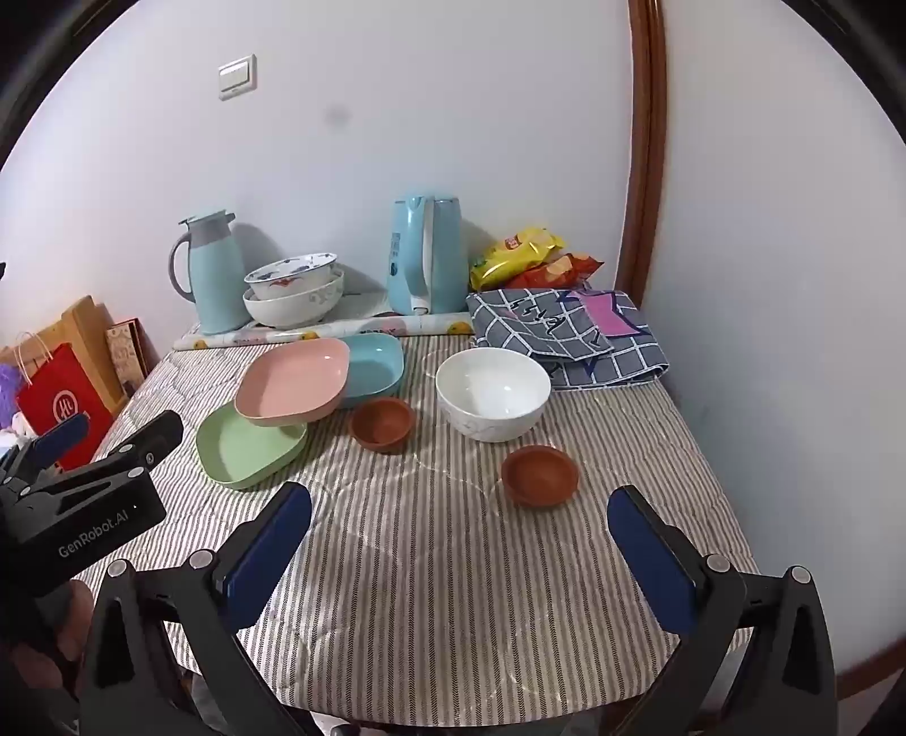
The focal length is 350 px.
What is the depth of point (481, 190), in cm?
59.5
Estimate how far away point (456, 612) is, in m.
0.235
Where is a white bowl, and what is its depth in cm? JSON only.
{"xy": [492, 392], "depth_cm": 41.2}
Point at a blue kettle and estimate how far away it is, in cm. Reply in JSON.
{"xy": [429, 261], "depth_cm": 51.4}
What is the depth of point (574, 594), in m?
0.243
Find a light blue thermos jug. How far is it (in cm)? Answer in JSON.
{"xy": [215, 256], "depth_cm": 50.3}
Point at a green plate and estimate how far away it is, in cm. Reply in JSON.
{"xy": [237, 453], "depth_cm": 35.2}
